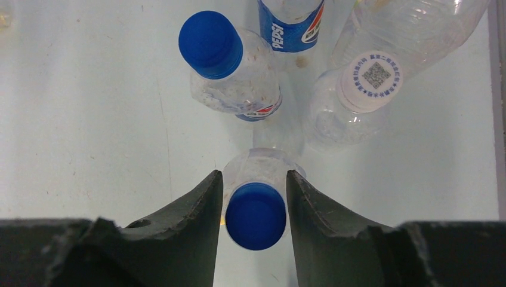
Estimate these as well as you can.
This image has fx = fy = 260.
If the arms must not cross, with one working from the image's left and the other from its right, which object goes to the right arm, the white cap located at column 370, row 78 or the blue cap located at column 211, row 45?

The white cap

In the camera image, which way does the gripper travel when it goes straight from the blue cap located at column 211, row 45 over to the white cap located at column 370, row 78: right or left?

Right

